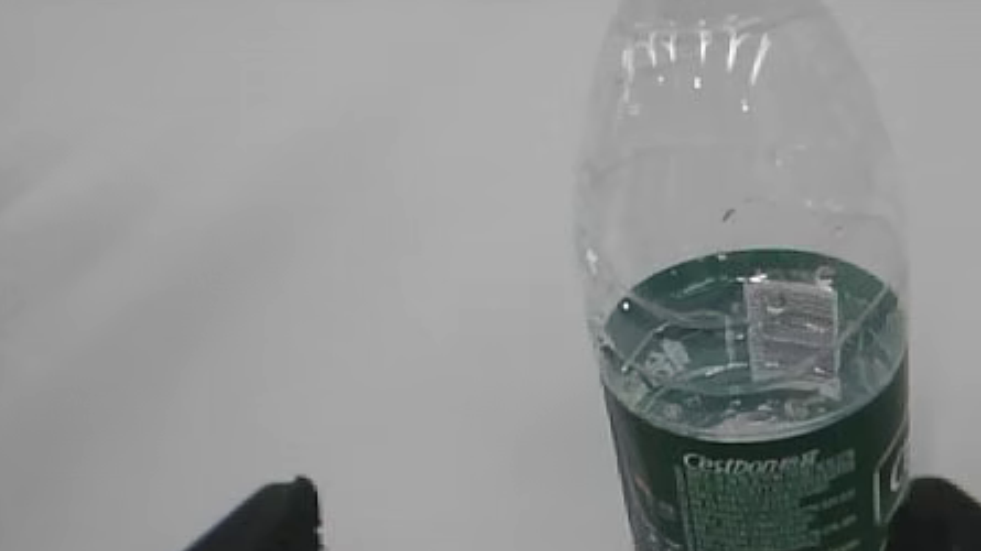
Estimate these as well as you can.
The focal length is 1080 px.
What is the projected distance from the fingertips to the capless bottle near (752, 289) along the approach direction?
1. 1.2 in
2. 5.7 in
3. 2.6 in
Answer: 3. 2.6 in
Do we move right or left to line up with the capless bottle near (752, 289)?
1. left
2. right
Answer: 2. right
